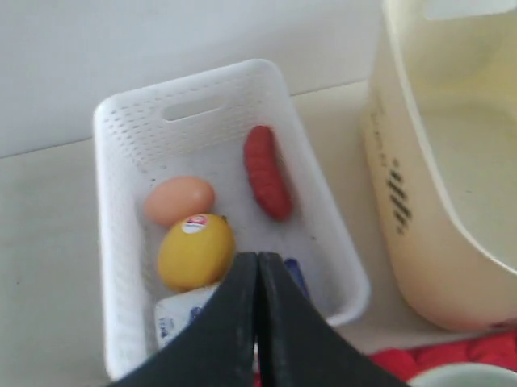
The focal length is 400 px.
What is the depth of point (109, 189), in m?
0.280
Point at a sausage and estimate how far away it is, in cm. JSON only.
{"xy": [268, 185], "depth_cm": 32.9}
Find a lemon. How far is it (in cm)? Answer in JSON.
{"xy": [198, 246], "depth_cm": 28.1}
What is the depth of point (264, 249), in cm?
33.0
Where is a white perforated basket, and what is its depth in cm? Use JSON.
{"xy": [187, 125], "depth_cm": 35.7}
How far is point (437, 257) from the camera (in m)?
0.218
